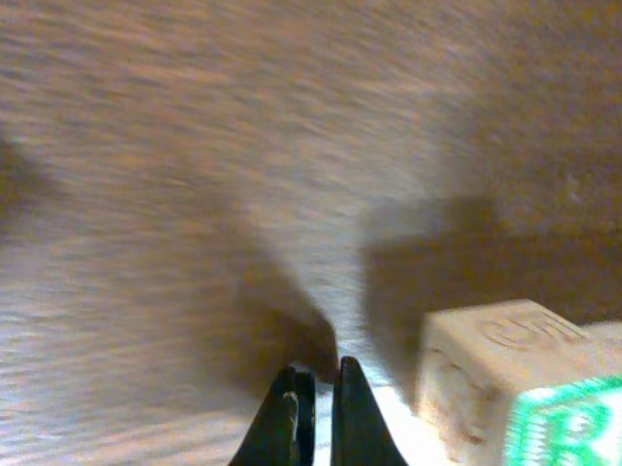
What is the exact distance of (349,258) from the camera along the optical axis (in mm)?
94

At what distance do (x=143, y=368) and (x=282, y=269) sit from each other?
0.033 metres

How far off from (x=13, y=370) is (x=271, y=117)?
0.218 feet

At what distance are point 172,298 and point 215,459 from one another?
0.129 feet

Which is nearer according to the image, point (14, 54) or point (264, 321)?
point (14, 54)

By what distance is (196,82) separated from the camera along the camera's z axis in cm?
7.7

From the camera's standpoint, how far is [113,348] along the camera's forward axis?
8.5cm

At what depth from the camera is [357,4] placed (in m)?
0.081

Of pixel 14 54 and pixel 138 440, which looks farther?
pixel 138 440

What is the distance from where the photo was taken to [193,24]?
75 mm

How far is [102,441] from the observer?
9.0cm

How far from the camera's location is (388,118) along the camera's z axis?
89mm

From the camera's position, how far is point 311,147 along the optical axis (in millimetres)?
86

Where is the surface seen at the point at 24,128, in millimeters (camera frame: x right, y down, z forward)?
(-47, -17, 72)

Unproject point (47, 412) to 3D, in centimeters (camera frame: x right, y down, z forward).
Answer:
(-5.0, 3.4, 8.5)

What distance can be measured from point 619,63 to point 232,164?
8.9 cm

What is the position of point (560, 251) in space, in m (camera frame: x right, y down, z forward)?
(0.060, 0.005, 0.109)

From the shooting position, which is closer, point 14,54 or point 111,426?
point 14,54

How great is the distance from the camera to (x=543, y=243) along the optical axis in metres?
0.107

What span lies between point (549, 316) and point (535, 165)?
34 millimetres
